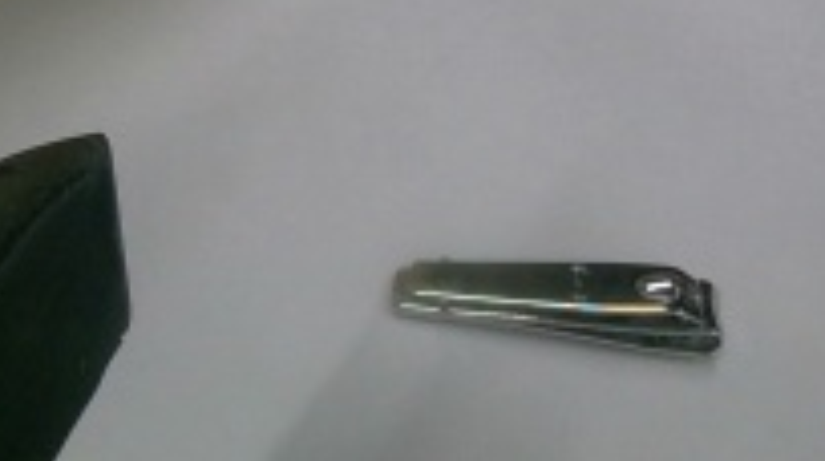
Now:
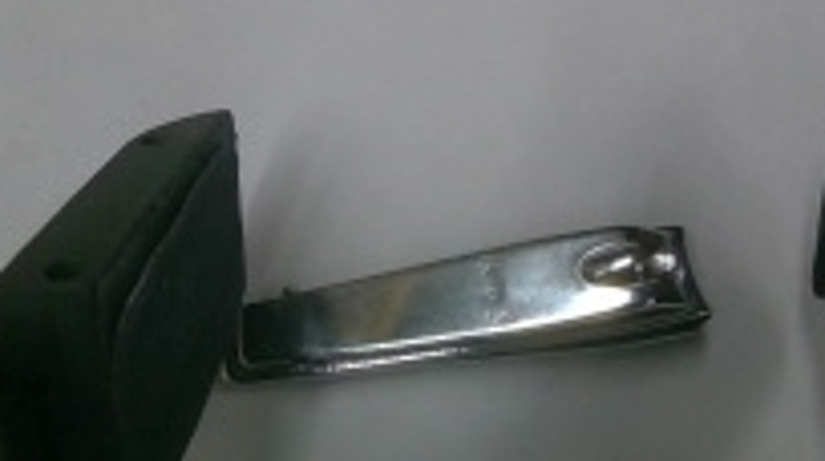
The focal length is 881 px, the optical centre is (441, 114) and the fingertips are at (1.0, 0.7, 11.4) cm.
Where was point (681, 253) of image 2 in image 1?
[706, 297]
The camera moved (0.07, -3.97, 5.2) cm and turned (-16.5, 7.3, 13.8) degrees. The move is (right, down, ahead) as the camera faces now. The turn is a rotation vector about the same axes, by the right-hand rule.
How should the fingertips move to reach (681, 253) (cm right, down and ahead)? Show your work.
Match in image 1: (706, 297)
Lens distortion: small
With the camera's turn undone = (706, 297) rotated by (16.5, -7.3, -13.8) degrees = (591, -12)
Parallax in y = -12 - 253 = -265 px
Pixels from centre = -12 - 114 = -126 px
Depth = (focal length * move down - pixels from centre * move ahead) / parallax = (881 * (-3.97) - (-126) * 5.2) / (-265) = (-3497.57 - (-655.2)) / (-265) = -2842.37 / (-265) = 10.7 cm
Right of the camera = (x - centre x) * depth / focal length = (681 - 441) * 10.7 / 881 = 2.9 cm
Down from the camera = (y - centre y) * depth / focal length = (253 - 114) * 10.7 / 881 = 1.7 cm
From the fingertips = (right, down, depth) - fingertips = (2.9, 1.7, 10.7) - (1.0, 0.7, 11.4) = (1.9, 1.0, -0.7) cm
Between the fingers? yes
